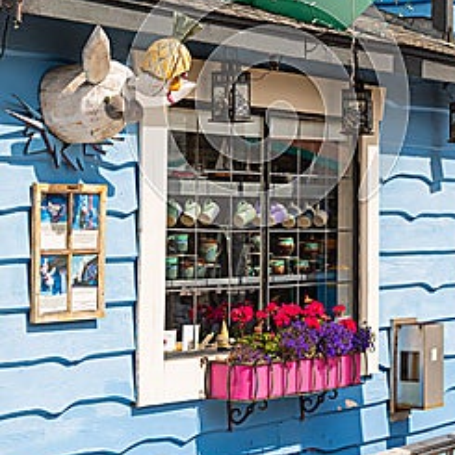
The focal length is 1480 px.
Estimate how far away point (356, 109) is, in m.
7.332
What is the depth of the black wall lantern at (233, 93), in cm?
671.1
